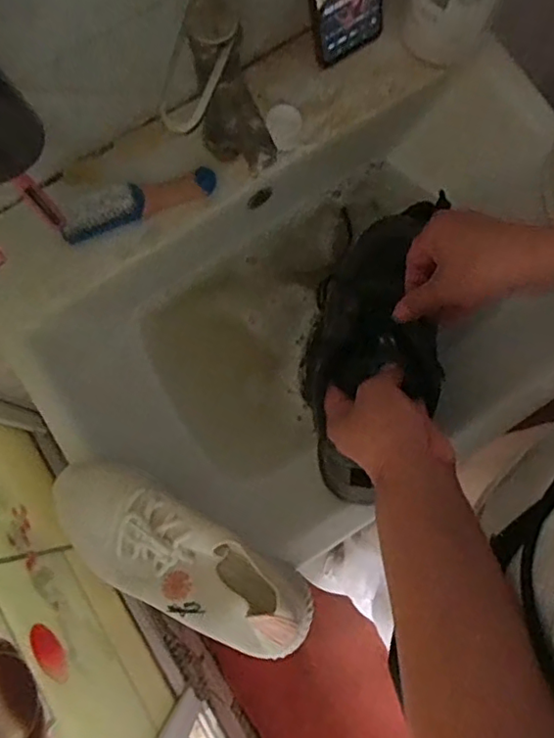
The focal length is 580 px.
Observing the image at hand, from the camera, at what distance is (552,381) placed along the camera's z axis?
590 millimetres

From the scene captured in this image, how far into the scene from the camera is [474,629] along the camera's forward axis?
298 millimetres

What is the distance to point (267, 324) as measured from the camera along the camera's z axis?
2.214 ft

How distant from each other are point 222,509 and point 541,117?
21.88 inches

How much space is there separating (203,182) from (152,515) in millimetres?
331

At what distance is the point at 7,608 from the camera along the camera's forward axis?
2.216 feet

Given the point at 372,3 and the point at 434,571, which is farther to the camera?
the point at 372,3

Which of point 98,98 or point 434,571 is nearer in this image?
point 434,571

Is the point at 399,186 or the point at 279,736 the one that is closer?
the point at 399,186

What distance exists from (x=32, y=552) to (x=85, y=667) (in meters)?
0.17

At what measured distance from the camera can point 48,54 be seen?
47.8 centimetres

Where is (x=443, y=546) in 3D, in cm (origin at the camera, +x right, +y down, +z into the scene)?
(9.7, 10.3, 33.6)

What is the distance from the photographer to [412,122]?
25.89 inches

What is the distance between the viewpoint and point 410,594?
313 millimetres

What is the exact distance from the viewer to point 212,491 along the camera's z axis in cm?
64.4

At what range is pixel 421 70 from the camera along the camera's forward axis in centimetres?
62.4

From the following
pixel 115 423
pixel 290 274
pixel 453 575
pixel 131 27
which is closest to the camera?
pixel 453 575

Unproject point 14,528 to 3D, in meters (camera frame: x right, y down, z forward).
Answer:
(-0.367, 0.222, 0.809)

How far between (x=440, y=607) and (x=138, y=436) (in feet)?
1.39

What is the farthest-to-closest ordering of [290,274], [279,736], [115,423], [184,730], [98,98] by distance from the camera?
[279,736] > [184,730] > [290,274] > [115,423] > [98,98]

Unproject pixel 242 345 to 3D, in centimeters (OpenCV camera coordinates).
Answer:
(-4.0, -2.7, 66.9)

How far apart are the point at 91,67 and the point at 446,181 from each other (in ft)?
1.38

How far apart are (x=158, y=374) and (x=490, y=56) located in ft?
1.60
